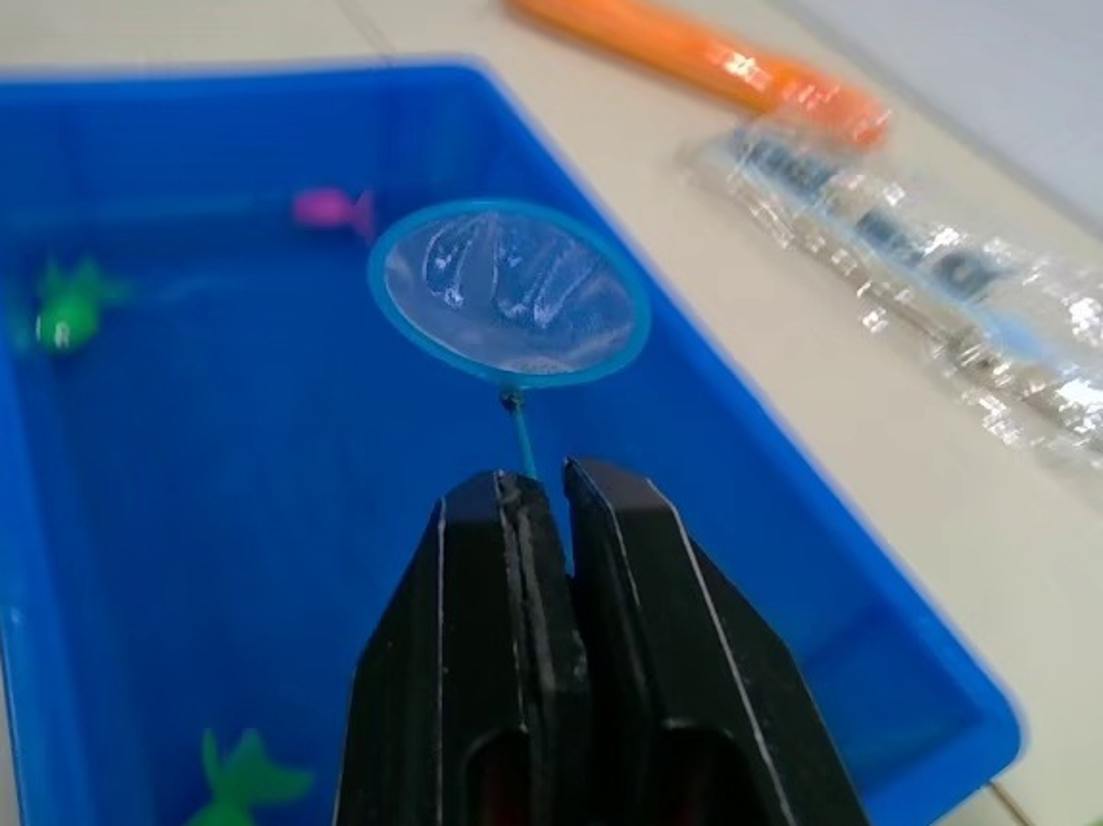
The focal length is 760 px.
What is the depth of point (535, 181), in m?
0.28
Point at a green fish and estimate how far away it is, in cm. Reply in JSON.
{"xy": [75, 296], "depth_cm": 26.0}
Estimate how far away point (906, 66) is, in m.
0.56
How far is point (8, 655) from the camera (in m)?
0.14
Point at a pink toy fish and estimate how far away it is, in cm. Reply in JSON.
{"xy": [323, 210], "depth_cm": 31.1}
